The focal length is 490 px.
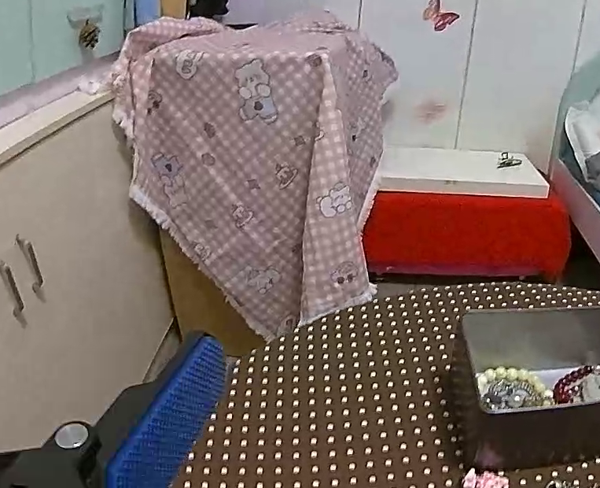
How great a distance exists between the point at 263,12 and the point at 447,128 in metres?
0.77

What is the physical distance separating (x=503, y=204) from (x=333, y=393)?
1224 mm

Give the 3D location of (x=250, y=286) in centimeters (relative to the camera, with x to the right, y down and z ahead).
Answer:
(-12.0, 10.2, 115.6)

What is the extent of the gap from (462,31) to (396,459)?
5.035 feet

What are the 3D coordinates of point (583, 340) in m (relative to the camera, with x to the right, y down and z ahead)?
(0.212, 0.079, 0.322)

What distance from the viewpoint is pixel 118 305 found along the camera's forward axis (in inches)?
41.62

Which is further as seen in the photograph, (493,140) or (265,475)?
(493,140)

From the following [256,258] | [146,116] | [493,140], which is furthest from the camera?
[493,140]

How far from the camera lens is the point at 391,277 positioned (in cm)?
164.6

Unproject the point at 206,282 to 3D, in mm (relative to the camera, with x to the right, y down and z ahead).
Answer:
(-242, 100, 1232)

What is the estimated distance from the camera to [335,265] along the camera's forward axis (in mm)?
1021

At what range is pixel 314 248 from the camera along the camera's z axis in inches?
39.80

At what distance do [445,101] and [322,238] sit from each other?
2.966 feet

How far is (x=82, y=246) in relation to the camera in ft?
2.95

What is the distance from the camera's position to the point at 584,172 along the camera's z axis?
133.7 centimetres

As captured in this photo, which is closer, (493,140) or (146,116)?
(146,116)

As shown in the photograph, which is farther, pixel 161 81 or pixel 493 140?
pixel 493 140

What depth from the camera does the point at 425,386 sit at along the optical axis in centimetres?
34.9

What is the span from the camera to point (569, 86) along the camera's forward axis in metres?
1.47

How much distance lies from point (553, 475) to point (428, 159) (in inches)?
56.17

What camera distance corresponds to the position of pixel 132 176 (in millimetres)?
1074

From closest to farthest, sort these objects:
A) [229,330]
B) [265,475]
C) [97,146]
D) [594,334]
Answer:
1. [265,475]
2. [594,334]
3. [97,146]
4. [229,330]

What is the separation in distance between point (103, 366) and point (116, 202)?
0.35 metres
